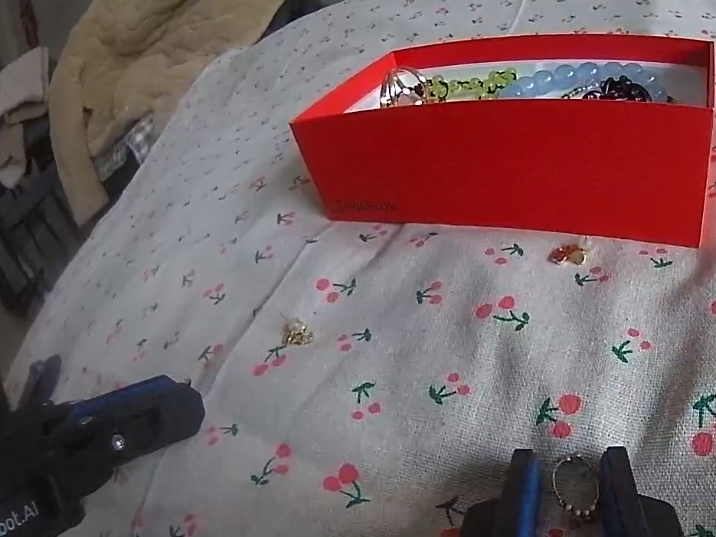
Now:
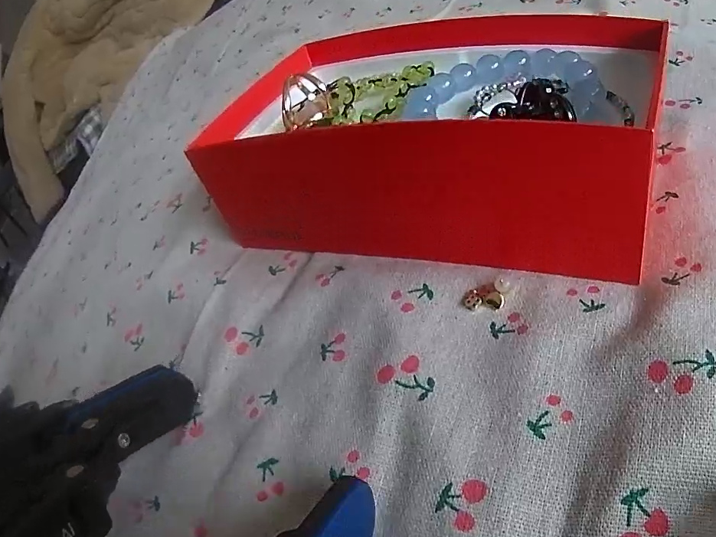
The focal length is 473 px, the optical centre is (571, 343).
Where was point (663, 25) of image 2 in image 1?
[710, 44]
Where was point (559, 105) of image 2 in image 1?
[639, 92]
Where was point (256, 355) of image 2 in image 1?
[347, 302]
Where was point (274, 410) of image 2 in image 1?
[368, 345]
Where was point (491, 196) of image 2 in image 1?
[580, 166]
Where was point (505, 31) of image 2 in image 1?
[576, 48]
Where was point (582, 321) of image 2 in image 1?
[654, 274]
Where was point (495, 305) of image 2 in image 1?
[578, 261]
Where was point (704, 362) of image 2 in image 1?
out of view
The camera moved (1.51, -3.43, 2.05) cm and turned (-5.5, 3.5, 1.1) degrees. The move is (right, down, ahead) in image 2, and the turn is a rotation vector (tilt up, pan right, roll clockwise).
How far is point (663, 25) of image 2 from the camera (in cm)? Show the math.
Match in image 1: (710, 44)
Lens distortion: too large to triangulate
Depth by eye: about 14.6 cm
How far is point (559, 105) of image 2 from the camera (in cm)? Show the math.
Match in image 1: (639, 92)
Lens distortion: too large to triangulate
Depth by eye: about 11.4 cm
